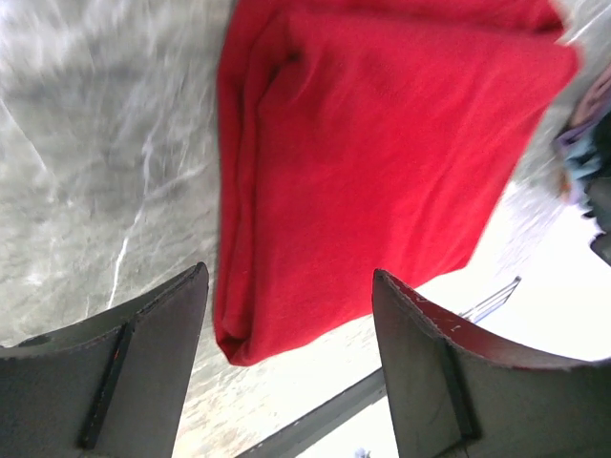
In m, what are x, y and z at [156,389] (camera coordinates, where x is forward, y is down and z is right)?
(0.099, 0.042, -0.039)

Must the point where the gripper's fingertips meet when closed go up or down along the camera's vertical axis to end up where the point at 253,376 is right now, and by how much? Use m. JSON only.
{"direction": "down", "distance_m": 0.107}

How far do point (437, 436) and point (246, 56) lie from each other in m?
0.140

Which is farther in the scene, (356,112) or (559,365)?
(356,112)

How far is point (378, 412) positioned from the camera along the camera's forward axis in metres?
0.713

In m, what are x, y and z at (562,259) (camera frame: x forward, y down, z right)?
(0.706, 0.053, 0.494)

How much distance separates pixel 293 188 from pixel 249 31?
0.069 m

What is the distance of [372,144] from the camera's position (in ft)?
0.621

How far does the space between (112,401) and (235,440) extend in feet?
1.168

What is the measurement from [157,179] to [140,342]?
0.088m

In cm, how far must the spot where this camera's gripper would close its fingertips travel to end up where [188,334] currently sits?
4.4

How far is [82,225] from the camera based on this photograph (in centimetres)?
15.1

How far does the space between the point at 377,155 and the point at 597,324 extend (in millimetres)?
740

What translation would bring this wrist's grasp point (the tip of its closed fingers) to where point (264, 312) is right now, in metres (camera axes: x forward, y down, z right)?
(0.063, 0.028, -0.016)

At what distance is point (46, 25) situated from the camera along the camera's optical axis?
109mm

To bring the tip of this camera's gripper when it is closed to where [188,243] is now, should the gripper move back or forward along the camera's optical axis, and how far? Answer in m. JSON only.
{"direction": "forward", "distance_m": 0.041}

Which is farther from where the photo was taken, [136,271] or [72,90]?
[136,271]

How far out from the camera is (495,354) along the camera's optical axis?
6.7 centimetres

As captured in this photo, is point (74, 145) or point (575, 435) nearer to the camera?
point (575, 435)

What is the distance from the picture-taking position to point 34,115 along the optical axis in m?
0.120

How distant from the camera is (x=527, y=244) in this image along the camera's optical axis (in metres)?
0.647

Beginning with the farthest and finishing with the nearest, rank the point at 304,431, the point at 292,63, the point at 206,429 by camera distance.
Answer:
the point at 304,431
the point at 206,429
the point at 292,63

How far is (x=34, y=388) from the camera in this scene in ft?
0.181

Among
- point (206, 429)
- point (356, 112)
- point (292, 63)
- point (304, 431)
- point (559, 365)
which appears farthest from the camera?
point (304, 431)

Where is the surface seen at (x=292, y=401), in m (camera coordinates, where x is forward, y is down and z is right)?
(0.412, 0.188, -0.013)

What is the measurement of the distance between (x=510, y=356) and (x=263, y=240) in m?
0.140

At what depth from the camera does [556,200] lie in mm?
584
